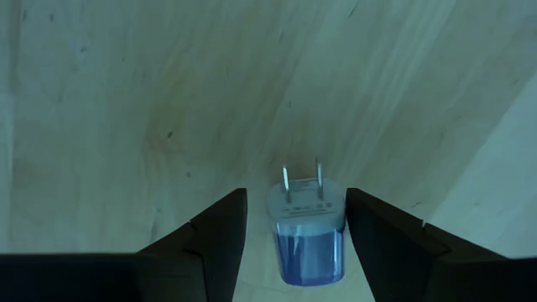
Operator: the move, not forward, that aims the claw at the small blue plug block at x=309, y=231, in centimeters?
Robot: 0.4 cm right, then 0.5 cm down
